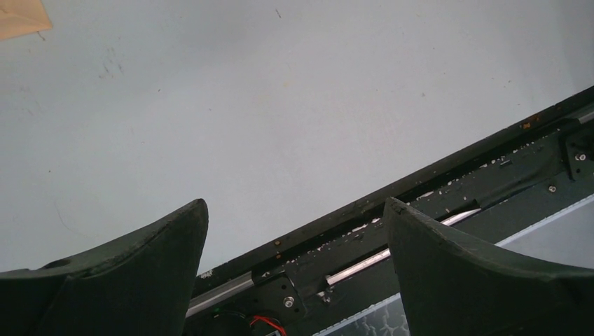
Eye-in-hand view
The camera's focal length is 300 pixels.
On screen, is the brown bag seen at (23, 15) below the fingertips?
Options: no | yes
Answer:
no
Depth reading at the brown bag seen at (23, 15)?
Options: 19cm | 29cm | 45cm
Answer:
29cm
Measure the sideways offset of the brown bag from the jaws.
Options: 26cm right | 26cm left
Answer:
26cm left
